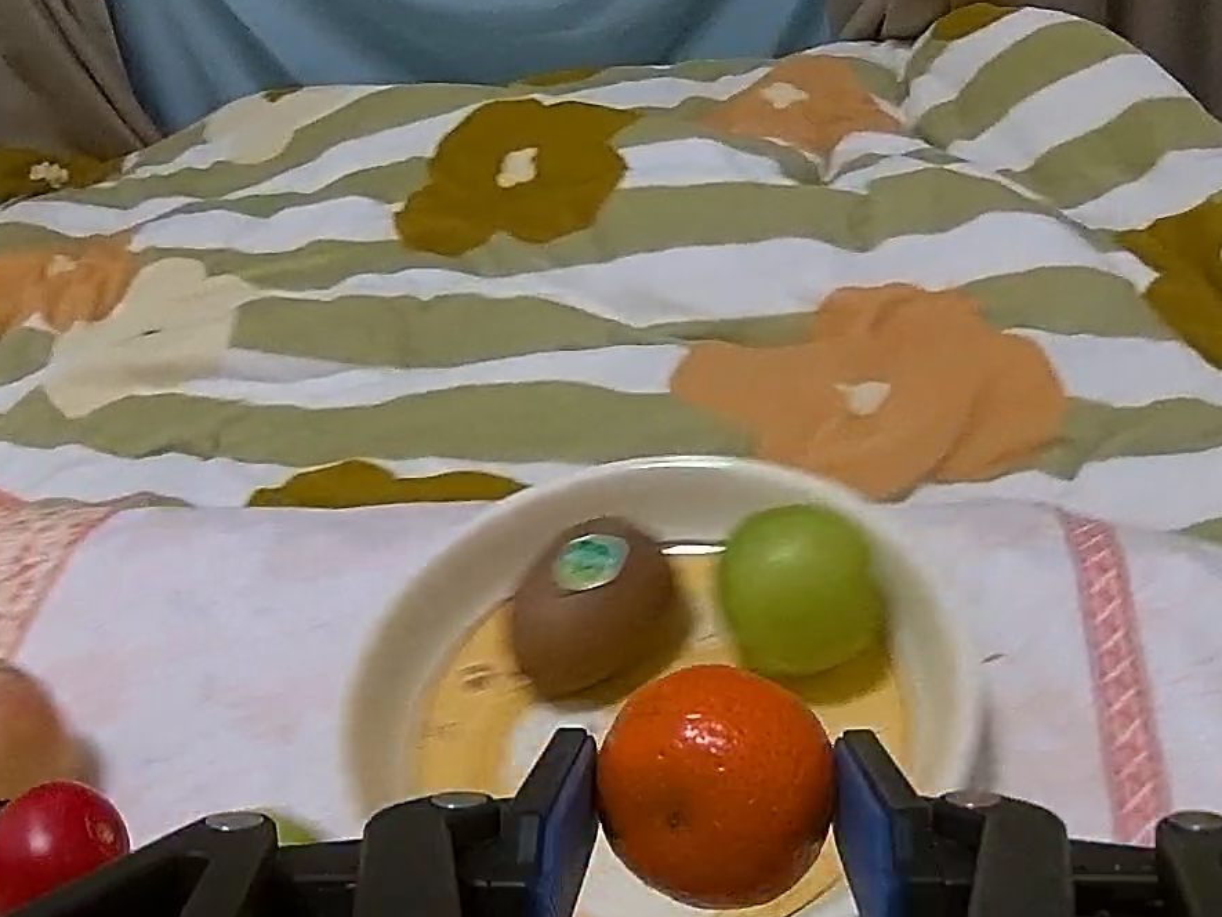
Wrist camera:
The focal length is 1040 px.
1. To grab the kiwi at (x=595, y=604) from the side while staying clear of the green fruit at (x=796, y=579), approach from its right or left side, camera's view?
left
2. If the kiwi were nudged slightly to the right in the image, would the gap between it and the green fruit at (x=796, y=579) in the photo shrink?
yes
